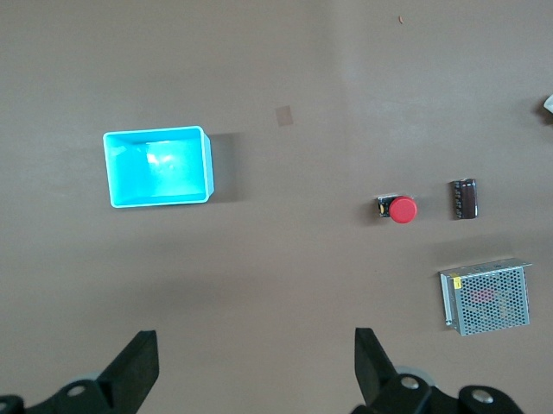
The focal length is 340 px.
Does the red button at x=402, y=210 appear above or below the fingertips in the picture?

In the picture, the red button at x=402, y=210 is above the fingertips.

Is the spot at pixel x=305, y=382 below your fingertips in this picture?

Yes.

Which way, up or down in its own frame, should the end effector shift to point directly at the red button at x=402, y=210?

Shift up.

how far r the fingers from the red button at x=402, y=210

I estimate 36.2 centimeters.

